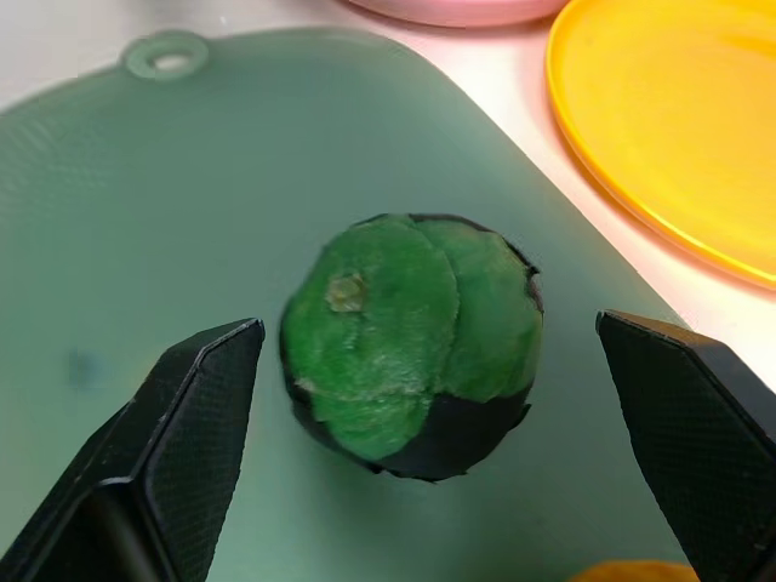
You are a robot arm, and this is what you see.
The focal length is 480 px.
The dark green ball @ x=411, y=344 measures 5.7 centimetres across.
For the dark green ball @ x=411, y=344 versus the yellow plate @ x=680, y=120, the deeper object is the yellow plate.
